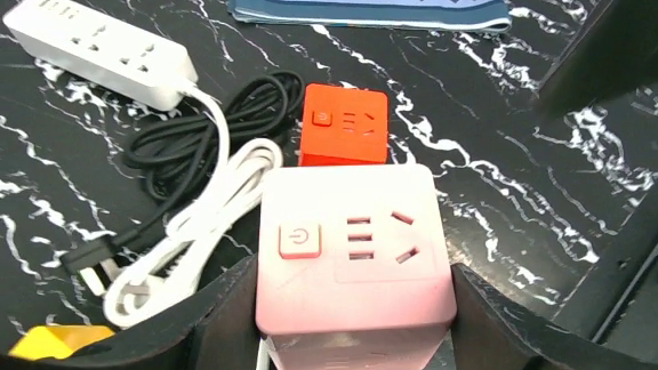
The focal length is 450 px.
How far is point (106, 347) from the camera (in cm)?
7.6
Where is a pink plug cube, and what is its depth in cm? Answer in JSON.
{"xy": [356, 294], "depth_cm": 13.0}
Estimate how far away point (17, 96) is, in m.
0.378
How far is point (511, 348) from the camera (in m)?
0.087
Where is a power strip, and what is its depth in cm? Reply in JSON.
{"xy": [118, 56], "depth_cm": 36.1}
